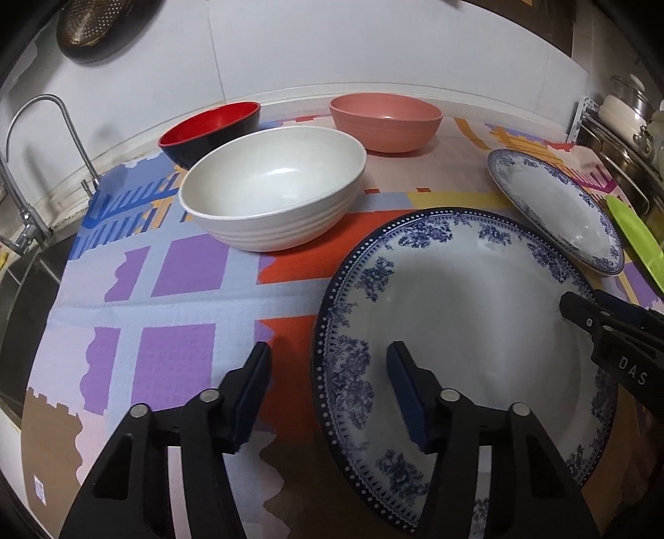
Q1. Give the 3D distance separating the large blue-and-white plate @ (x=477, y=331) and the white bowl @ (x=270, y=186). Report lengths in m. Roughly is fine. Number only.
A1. 0.18

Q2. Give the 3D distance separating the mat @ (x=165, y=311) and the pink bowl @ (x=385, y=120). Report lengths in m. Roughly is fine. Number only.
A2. 0.23

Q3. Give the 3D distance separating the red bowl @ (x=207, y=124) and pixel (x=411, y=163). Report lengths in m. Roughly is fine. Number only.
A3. 0.24

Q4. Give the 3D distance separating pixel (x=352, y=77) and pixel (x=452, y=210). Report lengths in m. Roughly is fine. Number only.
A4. 0.27

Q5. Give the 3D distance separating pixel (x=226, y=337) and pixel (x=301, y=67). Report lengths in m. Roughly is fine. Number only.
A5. 0.35

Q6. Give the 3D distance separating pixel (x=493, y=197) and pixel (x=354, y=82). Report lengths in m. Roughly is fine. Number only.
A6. 0.25

